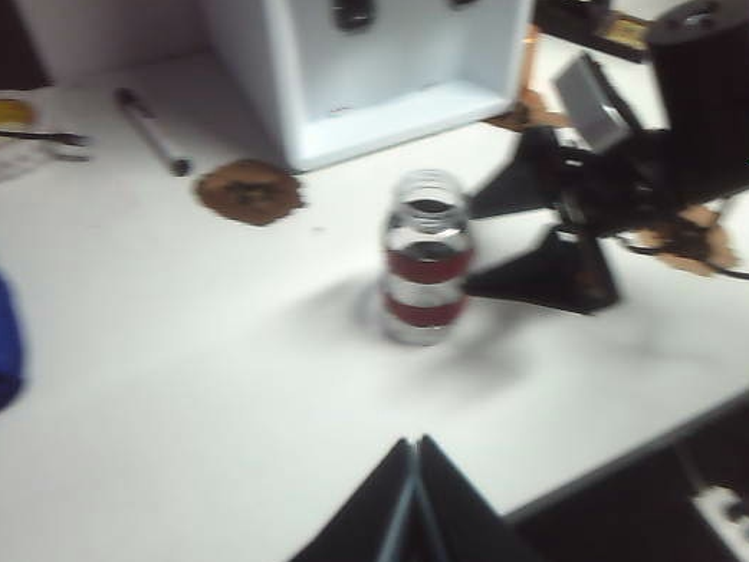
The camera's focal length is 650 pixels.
**Question:** Ignore everything else; how wide is the bottle (m)? Answer in JSON.
**Answer:** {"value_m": 0.057}

**Question:** depth from camera for the bottle
Report lengths in m. Answer in JSON.
**Answer:** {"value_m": 0.410}

